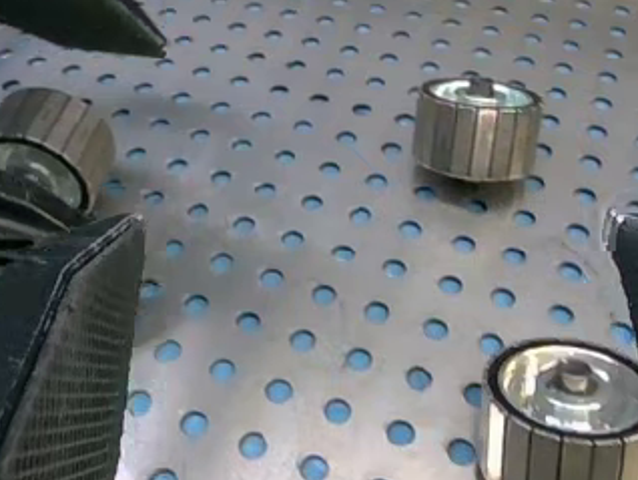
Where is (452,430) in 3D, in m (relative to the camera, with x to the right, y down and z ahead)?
(0.031, 0.044, 0.193)

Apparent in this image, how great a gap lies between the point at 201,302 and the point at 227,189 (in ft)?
0.135

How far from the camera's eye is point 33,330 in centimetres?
6.9

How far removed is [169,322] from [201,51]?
120 millimetres

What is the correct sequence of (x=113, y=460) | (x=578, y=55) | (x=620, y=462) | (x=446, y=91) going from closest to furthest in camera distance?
(x=113, y=460) → (x=620, y=462) → (x=446, y=91) → (x=578, y=55)

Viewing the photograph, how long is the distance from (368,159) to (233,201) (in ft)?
0.148

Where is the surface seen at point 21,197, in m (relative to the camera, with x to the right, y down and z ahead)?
(-0.066, -0.009, 0.173)

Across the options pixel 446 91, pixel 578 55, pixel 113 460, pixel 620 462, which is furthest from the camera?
pixel 578 55

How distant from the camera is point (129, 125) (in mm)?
262

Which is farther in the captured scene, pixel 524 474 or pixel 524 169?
pixel 524 169

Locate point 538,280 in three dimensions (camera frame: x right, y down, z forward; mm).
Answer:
(59, 11, 221)

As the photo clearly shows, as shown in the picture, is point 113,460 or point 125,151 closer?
point 113,460

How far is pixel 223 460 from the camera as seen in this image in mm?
188

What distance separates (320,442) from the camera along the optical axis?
0.191 m

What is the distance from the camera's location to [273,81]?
27.8 centimetres

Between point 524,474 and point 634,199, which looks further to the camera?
point 634,199

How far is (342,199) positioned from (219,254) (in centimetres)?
4.1

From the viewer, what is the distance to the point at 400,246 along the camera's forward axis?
0.229m

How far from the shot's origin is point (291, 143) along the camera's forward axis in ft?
0.840

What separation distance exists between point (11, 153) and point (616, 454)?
0.160m

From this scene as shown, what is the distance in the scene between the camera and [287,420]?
194mm

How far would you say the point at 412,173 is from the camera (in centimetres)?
24.8

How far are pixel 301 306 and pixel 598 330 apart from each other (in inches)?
3.02
